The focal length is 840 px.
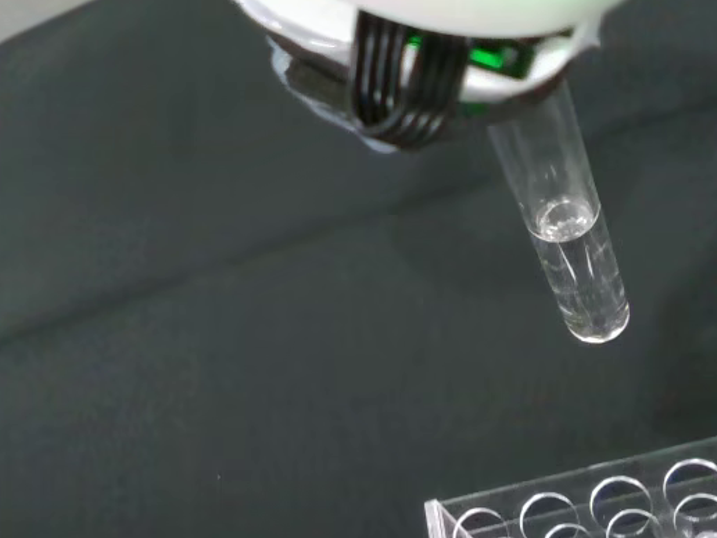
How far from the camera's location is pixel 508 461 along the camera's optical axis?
1.258 ft

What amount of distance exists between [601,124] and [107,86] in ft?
1.301

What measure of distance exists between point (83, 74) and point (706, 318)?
0.527m

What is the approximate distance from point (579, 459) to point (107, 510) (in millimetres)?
248

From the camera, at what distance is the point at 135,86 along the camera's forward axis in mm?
662

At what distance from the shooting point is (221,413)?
0.458 meters

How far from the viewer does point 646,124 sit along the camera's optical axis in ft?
1.497

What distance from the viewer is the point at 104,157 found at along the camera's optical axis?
2.054 feet

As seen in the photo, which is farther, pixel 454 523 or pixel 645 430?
pixel 645 430

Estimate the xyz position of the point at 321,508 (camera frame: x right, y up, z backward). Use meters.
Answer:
(-0.018, -0.115, -0.405)

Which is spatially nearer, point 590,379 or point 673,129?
point 590,379

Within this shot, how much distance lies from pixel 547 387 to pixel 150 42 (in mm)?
454

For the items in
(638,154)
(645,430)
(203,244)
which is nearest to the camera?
(645,430)

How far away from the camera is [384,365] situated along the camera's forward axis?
43.5cm

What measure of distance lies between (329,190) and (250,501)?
19.5 centimetres

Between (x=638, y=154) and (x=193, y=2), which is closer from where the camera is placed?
(x=638, y=154)

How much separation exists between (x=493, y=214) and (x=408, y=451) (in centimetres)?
14.0

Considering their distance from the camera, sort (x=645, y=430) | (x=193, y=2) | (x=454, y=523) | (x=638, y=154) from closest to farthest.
(x=454, y=523)
(x=645, y=430)
(x=638, y=154)
(x=193, y=2)

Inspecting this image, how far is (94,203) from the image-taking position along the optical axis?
601 mm

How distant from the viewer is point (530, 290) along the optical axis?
1.401ft

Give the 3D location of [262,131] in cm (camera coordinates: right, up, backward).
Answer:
(-6.5, 9.4, -57.3)

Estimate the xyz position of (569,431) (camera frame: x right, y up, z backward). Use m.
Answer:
(0.094, -0.073, -0.380)

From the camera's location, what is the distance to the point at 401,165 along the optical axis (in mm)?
508
